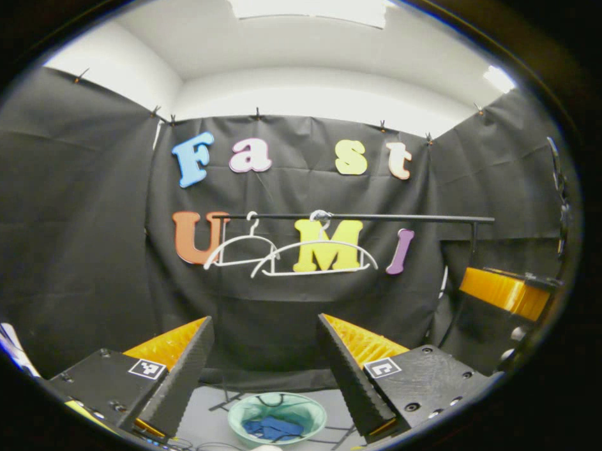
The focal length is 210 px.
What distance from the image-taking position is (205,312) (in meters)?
0.918

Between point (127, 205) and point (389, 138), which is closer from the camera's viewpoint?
point (127, 205)

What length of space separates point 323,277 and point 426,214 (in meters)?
0.694

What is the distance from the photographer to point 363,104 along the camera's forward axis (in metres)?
1.077

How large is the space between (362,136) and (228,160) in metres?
0.760

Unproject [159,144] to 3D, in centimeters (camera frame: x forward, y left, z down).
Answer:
(88.2, 78.9, -55.2)

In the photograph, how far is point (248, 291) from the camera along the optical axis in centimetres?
93.3

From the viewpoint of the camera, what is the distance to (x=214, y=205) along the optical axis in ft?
3.132

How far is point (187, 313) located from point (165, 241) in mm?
482

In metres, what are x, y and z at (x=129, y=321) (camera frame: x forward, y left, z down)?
(0.623, 0.810, 0.541)

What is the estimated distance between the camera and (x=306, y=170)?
1.016 meters

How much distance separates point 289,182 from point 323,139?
1.154ft

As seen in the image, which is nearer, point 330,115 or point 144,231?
point 144,231

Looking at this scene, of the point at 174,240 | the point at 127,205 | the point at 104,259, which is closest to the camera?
the point at 104,259

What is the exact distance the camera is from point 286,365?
94.5 cm

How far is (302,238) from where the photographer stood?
0.957 metres

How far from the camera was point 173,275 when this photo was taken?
892 mm
